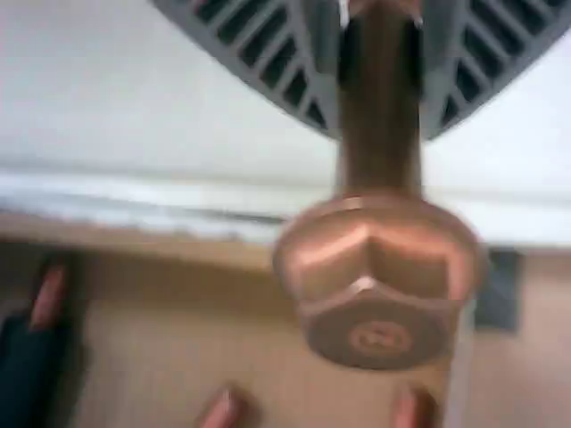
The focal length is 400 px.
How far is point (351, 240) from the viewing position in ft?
0.23

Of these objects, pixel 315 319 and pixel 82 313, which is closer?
pixel 315 319

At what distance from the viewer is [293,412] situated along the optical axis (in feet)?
0.84

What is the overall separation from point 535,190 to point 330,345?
0.25 meters

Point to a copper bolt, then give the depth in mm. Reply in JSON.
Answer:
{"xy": [380, 284], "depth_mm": 65}

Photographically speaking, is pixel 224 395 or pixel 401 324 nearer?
pixel 401 324

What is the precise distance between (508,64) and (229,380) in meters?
0.23

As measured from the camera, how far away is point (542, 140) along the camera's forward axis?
0.866 feet

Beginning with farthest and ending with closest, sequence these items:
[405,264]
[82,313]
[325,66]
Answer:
[82,313] → [325,66] → [405,264]

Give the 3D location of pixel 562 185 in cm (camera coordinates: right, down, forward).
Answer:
(18.8, -1.6, 26.6)

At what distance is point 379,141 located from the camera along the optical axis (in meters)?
0.08

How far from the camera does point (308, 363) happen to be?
254mm

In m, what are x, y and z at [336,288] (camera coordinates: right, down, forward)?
(0.010, 0.013, 0.068)

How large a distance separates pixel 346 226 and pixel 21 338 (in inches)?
9.25

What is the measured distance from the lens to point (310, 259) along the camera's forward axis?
2.87 inches

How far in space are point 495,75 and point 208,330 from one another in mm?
209

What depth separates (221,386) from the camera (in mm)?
250

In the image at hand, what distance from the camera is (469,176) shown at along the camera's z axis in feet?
0.85
